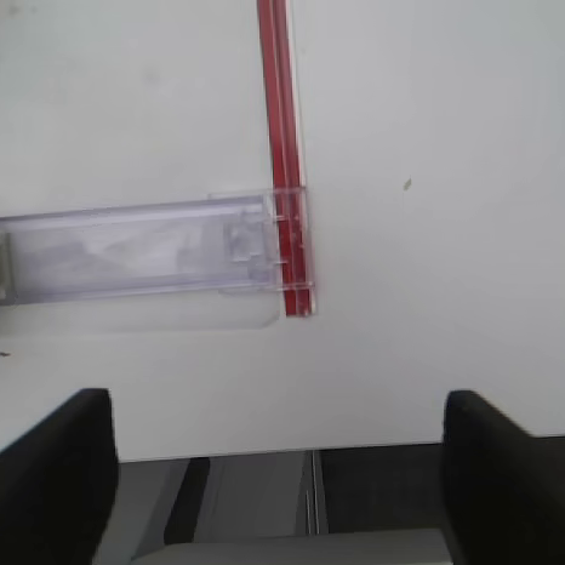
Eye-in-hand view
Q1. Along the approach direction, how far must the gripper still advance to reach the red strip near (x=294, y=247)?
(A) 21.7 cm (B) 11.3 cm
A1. B

